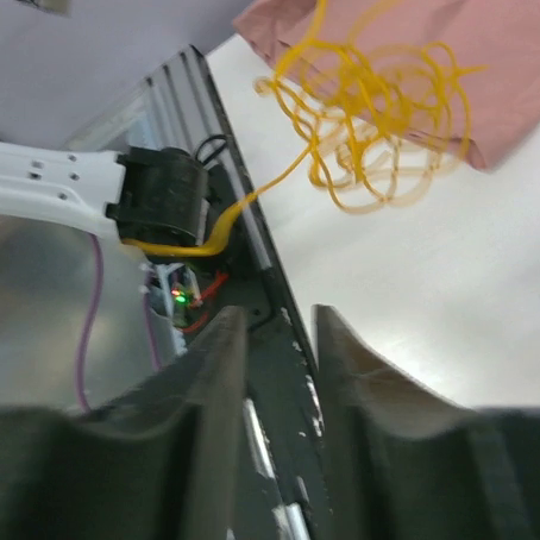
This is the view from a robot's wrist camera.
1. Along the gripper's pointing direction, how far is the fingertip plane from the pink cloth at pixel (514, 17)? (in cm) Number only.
37.3
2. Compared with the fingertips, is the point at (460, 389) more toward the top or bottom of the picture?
bottom
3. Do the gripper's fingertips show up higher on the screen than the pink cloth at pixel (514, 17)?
no
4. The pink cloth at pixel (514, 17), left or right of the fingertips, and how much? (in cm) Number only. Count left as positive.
-20.8
